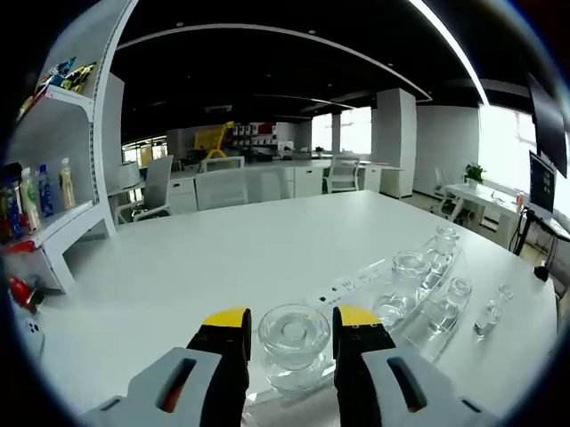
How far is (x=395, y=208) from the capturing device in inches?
29.96

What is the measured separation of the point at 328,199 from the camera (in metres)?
0.879

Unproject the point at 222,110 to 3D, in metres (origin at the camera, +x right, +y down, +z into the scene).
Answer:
(-2.061, -3.172, 4.728)

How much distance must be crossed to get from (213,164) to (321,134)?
13.970 feet

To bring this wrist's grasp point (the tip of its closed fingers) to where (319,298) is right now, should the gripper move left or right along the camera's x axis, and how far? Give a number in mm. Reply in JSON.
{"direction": "right", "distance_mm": 51}

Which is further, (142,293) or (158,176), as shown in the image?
(158,176)

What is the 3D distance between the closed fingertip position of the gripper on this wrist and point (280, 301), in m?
0.196

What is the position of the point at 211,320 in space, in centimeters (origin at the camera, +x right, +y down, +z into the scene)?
(-4.1, 5.4, 8.1)

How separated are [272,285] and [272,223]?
0.972ft

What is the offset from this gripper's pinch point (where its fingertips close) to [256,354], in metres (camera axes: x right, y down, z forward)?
(-0.043, 0.129, 0.069)

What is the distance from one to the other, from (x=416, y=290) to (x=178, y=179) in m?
2.164

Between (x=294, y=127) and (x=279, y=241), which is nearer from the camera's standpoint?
(x=279, y=241)

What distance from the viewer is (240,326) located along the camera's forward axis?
0.263ft

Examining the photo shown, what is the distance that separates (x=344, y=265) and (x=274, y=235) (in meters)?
0.222

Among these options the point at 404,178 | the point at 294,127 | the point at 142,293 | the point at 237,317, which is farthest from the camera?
the point at 294,127

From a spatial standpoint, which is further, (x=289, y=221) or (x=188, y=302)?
(x=289, y=221)

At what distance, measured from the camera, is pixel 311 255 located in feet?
1.416

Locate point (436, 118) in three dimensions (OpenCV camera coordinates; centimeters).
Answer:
(361.5, -242.8, 312.8)

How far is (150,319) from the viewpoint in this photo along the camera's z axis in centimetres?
21.6

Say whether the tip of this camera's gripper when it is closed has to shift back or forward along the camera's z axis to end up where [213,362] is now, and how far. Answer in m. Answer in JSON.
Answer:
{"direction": "back", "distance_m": 0.075}

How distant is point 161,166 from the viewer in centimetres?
113.3

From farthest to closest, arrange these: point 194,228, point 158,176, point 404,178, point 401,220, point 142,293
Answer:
1. point 404,178
2. point 158,176
3. point 401,220
4. point 194,228
5. point 142,293

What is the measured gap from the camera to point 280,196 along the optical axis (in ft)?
3.074

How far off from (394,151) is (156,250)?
13.924 feet

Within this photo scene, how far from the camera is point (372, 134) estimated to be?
12.697ft

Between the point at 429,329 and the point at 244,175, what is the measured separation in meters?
0.882

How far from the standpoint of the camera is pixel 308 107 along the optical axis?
5.013 metres
